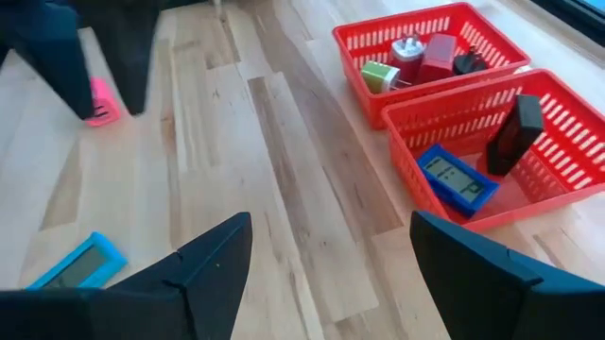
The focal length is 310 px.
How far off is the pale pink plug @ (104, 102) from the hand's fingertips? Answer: Approx. 326 mm.
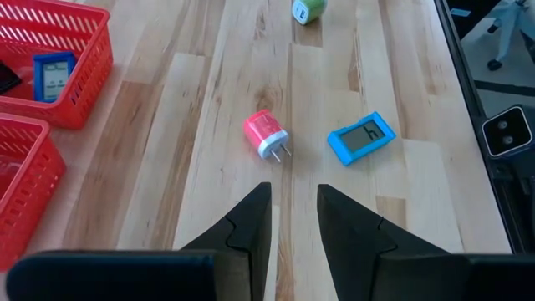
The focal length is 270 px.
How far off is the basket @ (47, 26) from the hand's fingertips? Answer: Approx. 315 mm.
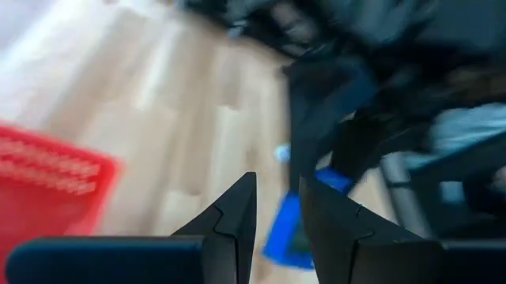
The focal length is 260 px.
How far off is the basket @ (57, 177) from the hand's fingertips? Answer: Approx. 184 mm.
